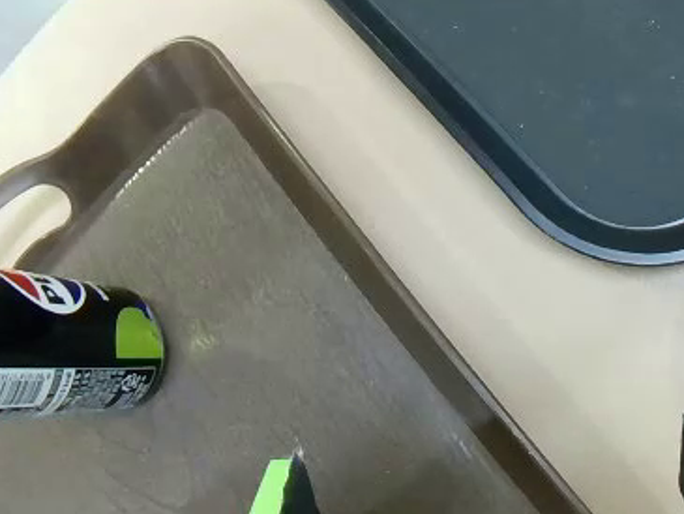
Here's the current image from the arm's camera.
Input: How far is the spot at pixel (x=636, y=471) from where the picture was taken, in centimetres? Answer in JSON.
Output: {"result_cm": 21.9}
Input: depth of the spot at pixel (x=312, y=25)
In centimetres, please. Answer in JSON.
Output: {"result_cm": 28.1}
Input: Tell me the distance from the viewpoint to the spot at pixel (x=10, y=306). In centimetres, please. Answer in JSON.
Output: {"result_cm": 20.2}
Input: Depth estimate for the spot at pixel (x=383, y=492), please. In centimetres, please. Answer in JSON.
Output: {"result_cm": 24.6}
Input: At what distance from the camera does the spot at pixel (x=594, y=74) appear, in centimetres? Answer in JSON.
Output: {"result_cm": 23.7}
